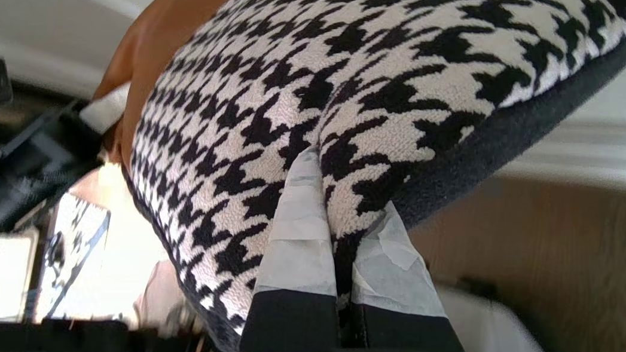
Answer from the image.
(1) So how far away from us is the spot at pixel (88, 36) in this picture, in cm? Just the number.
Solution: 51.3
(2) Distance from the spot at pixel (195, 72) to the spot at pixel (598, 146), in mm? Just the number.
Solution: 663
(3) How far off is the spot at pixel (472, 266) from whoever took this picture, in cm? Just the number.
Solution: 79.9
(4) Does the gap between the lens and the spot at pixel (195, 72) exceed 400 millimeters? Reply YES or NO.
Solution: NO
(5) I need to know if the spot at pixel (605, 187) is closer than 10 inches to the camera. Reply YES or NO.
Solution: NO
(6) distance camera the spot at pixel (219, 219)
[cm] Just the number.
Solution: 16.0
